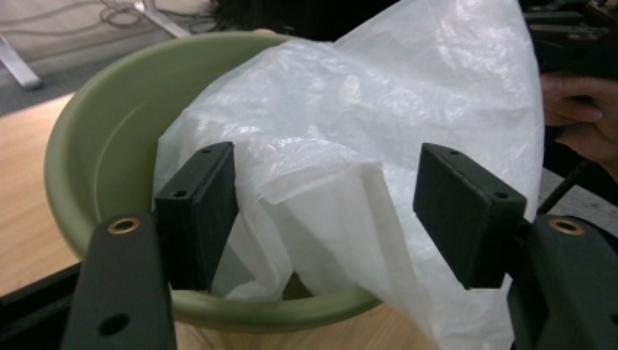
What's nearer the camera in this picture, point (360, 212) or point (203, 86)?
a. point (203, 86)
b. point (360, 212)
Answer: b
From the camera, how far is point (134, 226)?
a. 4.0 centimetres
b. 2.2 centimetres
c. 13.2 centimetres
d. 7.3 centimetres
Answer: d
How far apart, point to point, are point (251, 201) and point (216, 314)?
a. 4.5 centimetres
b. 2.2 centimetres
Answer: a
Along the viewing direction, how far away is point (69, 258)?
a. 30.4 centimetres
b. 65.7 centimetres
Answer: a
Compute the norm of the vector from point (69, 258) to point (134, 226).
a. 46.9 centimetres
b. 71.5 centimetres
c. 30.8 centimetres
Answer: c
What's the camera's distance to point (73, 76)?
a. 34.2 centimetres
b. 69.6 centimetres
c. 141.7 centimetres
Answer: c
